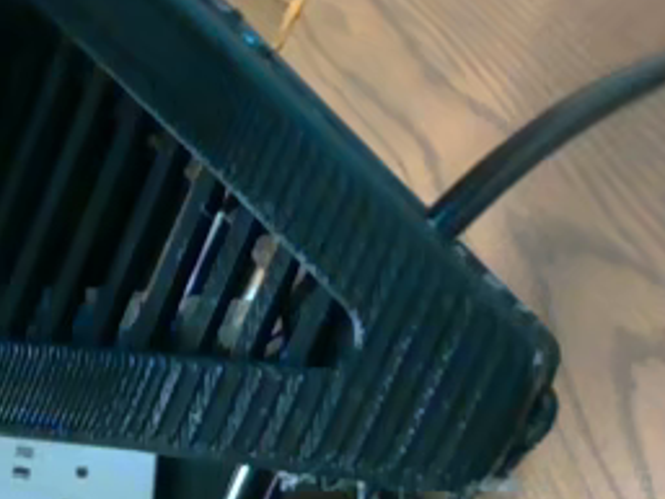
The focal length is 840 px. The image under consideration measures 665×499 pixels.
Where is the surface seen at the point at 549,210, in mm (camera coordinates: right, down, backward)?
(118, -21, -489)

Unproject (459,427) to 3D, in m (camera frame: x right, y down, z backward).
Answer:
(0.010, 0.014, -0.068)

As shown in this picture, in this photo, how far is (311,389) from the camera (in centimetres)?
7.0

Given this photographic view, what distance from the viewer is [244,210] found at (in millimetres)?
72

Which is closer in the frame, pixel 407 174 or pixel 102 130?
pixel 102 130

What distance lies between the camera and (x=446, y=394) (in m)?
0.068

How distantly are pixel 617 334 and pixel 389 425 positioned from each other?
1.243 ft

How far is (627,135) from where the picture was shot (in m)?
0.459

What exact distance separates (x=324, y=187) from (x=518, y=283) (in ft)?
1.431

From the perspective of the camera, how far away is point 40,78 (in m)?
0.076

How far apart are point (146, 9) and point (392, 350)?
0.114 ft

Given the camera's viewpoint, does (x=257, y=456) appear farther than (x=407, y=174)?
No

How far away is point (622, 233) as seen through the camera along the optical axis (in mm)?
442

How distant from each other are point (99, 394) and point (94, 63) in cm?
3.0

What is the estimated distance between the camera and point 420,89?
2.106 feet

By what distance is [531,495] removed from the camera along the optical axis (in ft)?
1.426

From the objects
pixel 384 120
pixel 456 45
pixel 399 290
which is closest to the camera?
pixel 399 290

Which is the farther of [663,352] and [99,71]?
[663,352]

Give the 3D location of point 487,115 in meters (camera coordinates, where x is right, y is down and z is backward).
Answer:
(0.097, -0.086, -0.564)

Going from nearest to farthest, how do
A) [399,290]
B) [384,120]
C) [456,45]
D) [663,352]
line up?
[399,290], [663,352], [456,45], [384,120]

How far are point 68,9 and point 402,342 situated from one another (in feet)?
0.130

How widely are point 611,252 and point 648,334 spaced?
0.051 meters

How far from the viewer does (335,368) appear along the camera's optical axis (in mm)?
70
